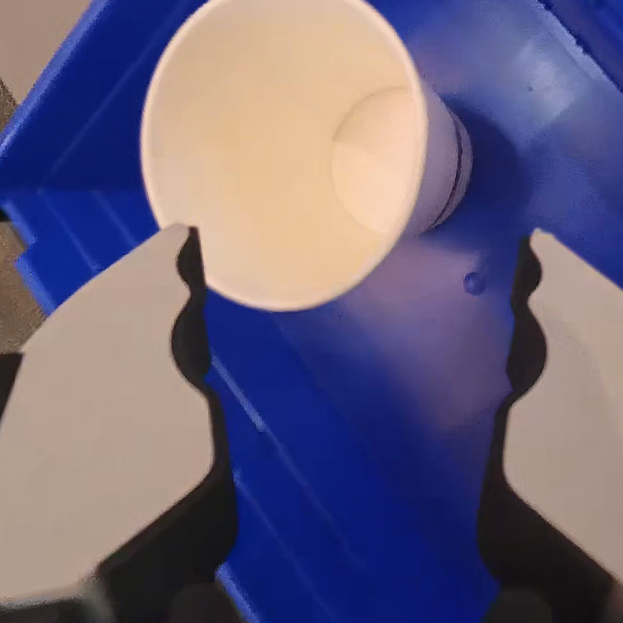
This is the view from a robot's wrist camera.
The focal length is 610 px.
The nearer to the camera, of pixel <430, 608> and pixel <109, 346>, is pixel <109, 346>.
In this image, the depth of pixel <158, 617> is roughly 73 mm.
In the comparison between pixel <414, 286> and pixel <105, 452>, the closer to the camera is pixel <105, 452>.
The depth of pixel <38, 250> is 243 mm.
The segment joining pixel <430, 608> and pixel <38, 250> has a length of 215 mm.
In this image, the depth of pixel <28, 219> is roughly 249 mm.
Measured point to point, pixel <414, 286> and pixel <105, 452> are 208 mm apart.
